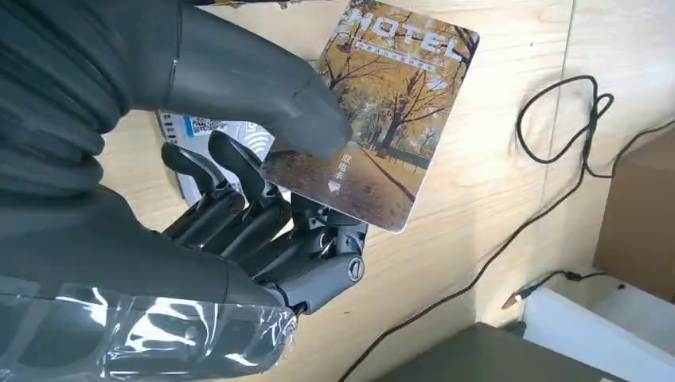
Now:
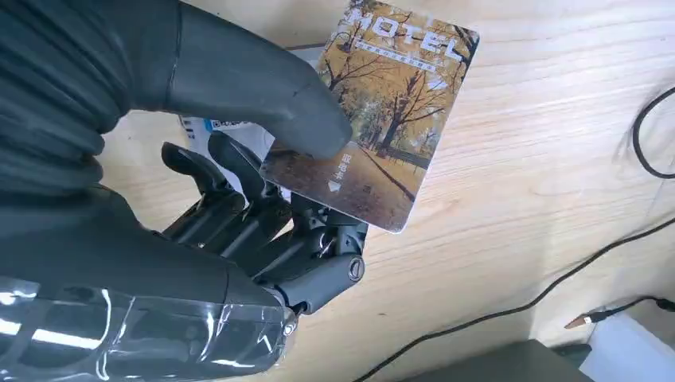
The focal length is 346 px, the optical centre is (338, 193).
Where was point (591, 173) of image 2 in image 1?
[495, 165]
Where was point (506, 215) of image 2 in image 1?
[438, 205]
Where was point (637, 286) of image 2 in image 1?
[548, 262]
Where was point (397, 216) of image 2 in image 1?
moved
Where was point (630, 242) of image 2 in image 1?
[534, 223]
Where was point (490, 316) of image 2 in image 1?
[440, 303]
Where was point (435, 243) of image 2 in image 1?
[385, 236]
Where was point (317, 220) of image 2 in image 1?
moved
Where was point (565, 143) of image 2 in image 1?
[471, 141]
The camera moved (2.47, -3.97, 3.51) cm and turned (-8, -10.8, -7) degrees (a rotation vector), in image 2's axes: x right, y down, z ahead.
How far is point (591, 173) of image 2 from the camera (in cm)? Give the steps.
Same point in image 1: (495, 165)
Lens distortion: small
Without the rotation = (495, 165) rotated by (8, 10.8, 7) degrees = (592, 136)
Shift in y = 136 - 173 = -37 px
Pixels from centre = 136 - 193 = -57 px
Depth = (focal length · move down - pixels from centre · move ahead) / shift = (346 · (-3.97) - (-57) · 3.51) / (-37) = (-1373.62 - (-200.07)) / (-37) = -1173.55 / (-37) = 31.7 cm
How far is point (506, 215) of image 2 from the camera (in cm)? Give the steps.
Same point in image 1: (438, 205)
Lens distortion: small
Without the rotation = (438, 205) rotated by (8, 10.8, 7) degrees = (515, 173)
Shift in y = 173 - 215 = -42 px
Pixels from centre = 173 - 193 = -20 px
Depth = (focal length · move down - pixels from centre · move ahead) / shift = (346 · (-3.97) - (-20) · 3.51) / (-42) = (-1373.62 - (-70.2)) / (-42) = -1303.42 / (-42) = 31.0 cm
